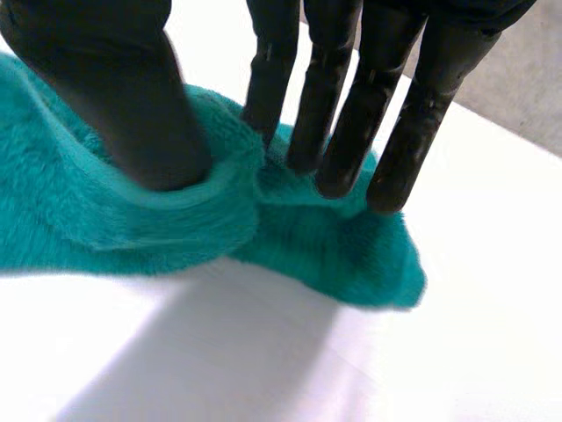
**Question:** Which of these is closer to the viewer: the spot at (x=434, y=310) or the spot at (x=505, y=87)? Use a full sentence.
**Answer:** Of the spot at (x=434, y=310) and the spot at (x=505, y=87), nearest the camera position is the spot at (x=434, y=310).

**Question:** Along the viewing direction, how far away is the spot at (x=431, y=184)? Use a full sentence.
**Answer:** The distance from the camera to the spot at (x=431, y=184) is 0.395 m.

**Question:** How much distance separates the camera from the spot at (x=308, y=381)? Use a full sentence.
**Answer:** Along the camera's viewing axis, the spot at (x=308, y=381) is 0.220 m out.

**Question:** What's the camera depth reading for the spot at (x=468, y=290)? Use a full sentence.
**Answer:** Seen from the camera, the spot at (x=468, y=290) lies at a depth of 0.305 m.

**Question:** Find the distance between the spot at (x=265, y=71) and the camera. Use a full sentence.
**Answer:** Relative to the camera, the spot at (x=265, y=71) sits at a depth of 0.145 m.

**Question:** Determine whether the spot at (x=508, y=324) is positioned at a distance of less than 0.2 m from the camera. Answer yes or no.
**Answer:** no

**Question:** In the actual world, the spot at (x=265, y=71) is how far from the spot at (x=431, y=184)? Use a full sentence.
**Answer:** The direct distance between the spot at (x=265, y=71) and the spot at (x=431, y=184) works out to 0.310 m.

